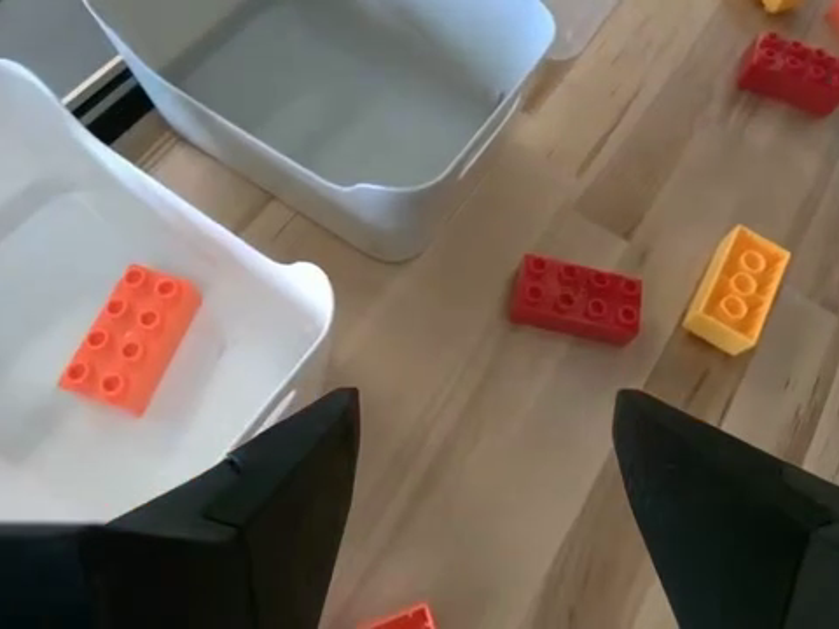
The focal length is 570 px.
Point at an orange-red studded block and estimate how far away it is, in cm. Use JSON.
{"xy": [131, 341], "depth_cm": 24.5}
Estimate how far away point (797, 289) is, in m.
0.32
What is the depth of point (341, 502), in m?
0.09
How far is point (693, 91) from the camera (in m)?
0.37
